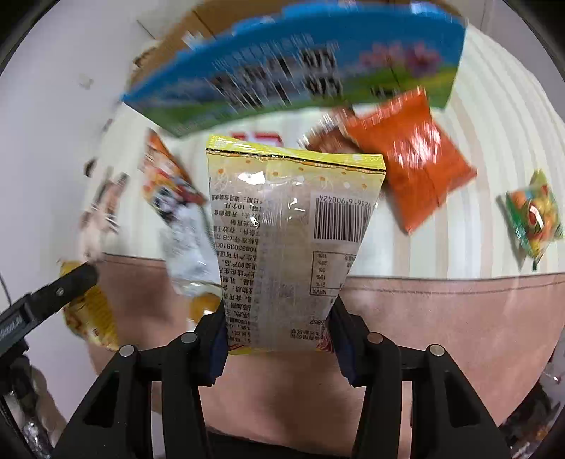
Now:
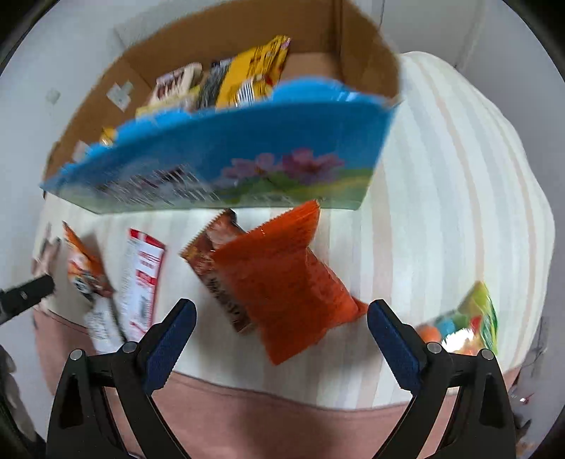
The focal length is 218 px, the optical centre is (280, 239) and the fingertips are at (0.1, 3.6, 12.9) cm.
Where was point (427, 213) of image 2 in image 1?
[488, 110]
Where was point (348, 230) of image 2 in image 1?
[443, 123]
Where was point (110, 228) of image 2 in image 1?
[199, 144]
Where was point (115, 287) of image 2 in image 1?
[206, 196]
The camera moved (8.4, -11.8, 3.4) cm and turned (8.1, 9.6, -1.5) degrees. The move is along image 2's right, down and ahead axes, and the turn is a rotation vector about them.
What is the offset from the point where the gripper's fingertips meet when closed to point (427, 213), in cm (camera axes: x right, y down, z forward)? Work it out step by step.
In image 1: (488, 110)
Lens distortion: too large to triangulate
Estimated depth ≈ 15.2 cm
Right of the camera ≈ 12.3 cm
Down from the camera ≈ -2.2 cm
From the fingertips = (right, down, depth) - fingertips = (12.3, -2.2, 15.2) - (0.1, 3.6, 12.9) = (12.2, -5.8, 2.3) cm
Would the fingertips close on that exact spot? no
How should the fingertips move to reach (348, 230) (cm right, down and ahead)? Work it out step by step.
In image 1: (443, 123)
Lens distortion: too large to triangulate
Estimated depth ≈ 16.5 cm
Right of the camera ≈ 5.3 cm
Down from the camera ≈ -0.7 cm
From the fingertips = (right, down, depth) - fingertips = (5.3, -0.7, 16.5) - (0.1, 3.6, 12.9) = (5.2, -4.3, 3.6) cm
Would the fingertips close on that exact spot? no
